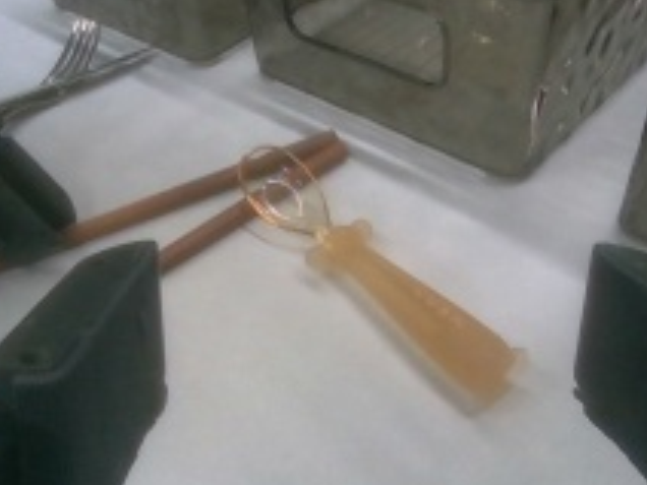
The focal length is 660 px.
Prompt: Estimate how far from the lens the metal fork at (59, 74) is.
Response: 0.350 metres.

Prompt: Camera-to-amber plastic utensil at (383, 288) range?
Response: 0.225 metres.

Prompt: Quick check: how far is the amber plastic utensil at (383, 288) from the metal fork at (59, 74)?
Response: 0.230 metres.

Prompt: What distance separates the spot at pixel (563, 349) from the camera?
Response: 0.206 metres.

